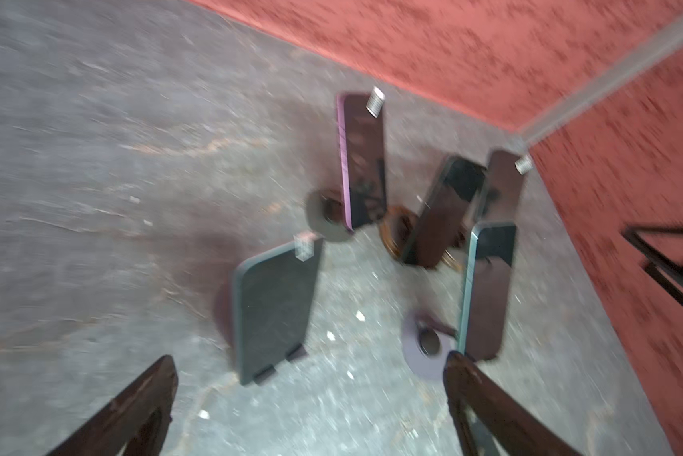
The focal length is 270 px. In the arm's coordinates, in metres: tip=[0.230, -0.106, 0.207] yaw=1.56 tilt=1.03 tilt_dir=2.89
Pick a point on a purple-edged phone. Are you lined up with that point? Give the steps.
Purple-edged phone: pixel (362, 135)
Going straight down, the gripper lands at: (227, 375)
Offset right in the picture ~ 0.103 m
Offset up in the picture ~ 0.223 m
Picture right, in the arm's axes = (cos(yaw), sin(yaw)) = (cos(1.56), sin(1.56)) = (0.011, 1.000)
Picture up, in the arm's axes = (-sin(yaw), cos(yaw)) = (-1.000, 0.011)
Move = offset right * picture right + offset up * picture up = 0.103 * (0.011, 1.000) + 0.223 * (-1.000, 0.011) = (-0.222, 0.105) m
Goal = tip + move = (0.230, -0.106) + (-0.222, 0.105) = (0.008, -0.001) m
Distance to move = sqrt((-0.222)**2 + 0.105**2) = 0.246 m
Lined up (within 0.02 m)? 0.246 >= 0.02, so no
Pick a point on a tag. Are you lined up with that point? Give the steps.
Tag: pixel (375, 101)
Going straight down, the gripper lands at: (227, 375)
Offset right in the picture ~ 0.113 m
Offset up in the picture ~ 0.258 m
Picture right, in the arm's axes = (cos(yaw), sin(yaw)) = (cos(1.56), sin(1.56)) = (0.011, 1.000)
Picture up, in the arm's axes = (-sin(yaw), cos(yaw)) = (-1.000, 0.011)
Move = offset right * picture right + offset up * picture up = 0.113 * (0.011, 1.000) + 0.258 * (-1.000, 0.011) = (-0.257, 0.116) m
Goal = tip + move = (0.230, -0.106) + (-0.257, 0.116) = (-0.027, 0.010) m
Distance to move = sqrt((-0.257)**2 + 0.116**2) = 0.282 m
Lined up (within 0.02 m)? 0.282 >= 0.02, so no
